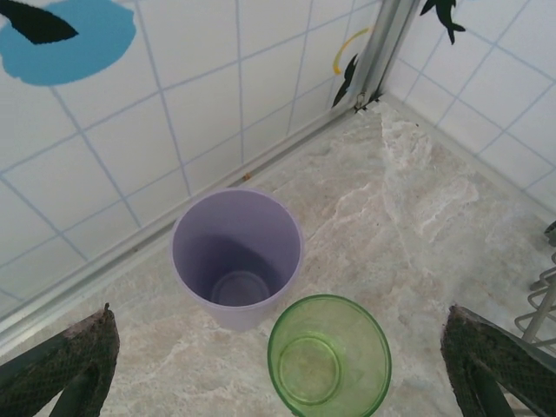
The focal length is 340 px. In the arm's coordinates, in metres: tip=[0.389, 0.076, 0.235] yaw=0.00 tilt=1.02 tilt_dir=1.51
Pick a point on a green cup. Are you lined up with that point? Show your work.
Green cup: pixel (328, 351)
Where the gripper would land if it went straight down: (253, 384)
Gap right in the image ≈ 0.068 m
Gap up in the image ≈ 0.027 m
Image right, in the arm's axes = (cos(yaw), sin(yaw)) = (cos(0.00), sin(0.00)) = (1.000, 0.000)
Image up, in the arm's axes = (-sin(yaw), cos(yaw)) = (0.000, 1.000)
Move = gap right × image right + gap up × image up = 0.068 × (1.000, 0.000) + 0.027 × (0.000, 1.000) = (0.068, 0.027) m
New position = tip + move = (0.389, 0.076) + (0.068, 0.027) = (0.457, 0.103) m
Distance to move = √(0.068² + 0.027²) = 0.073 m
Lined up (within 0.02 m)? 0.073 ≥ 0.02, so no
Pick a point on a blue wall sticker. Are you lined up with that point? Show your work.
Blue wall sticker: pixel (102, 25)
Where the gripper would land if it went straight down: (253, 384)
Gap right in the image ≈ -0.111 m
Gap up in the image ≈ 0.193 m
Image right, in the arm's axes = (cos(yaw), sin(yaw)) = (cos(0.00), sin(0.00)) = (1.000, 0.000)
Image up, in the arm's axes = (-sin(yaw), cos(yaw)) = (0.000, 1.000)
Move = gap right × image right + gap up × image up = -0.111 × (1.000, 0.000) + 0.193 × (0.000, 1.000) = (-0.111, 0.193) m
New position = tip + move = (0.389, 0.076) + (-0.111, 0.193) = (0.278, 0.269) m
Distance to move = √((-0.111)² + 0.193²) = 0.223 m
Lined up (within 0.02 m)? 0.223 ≥ 0.02, so no
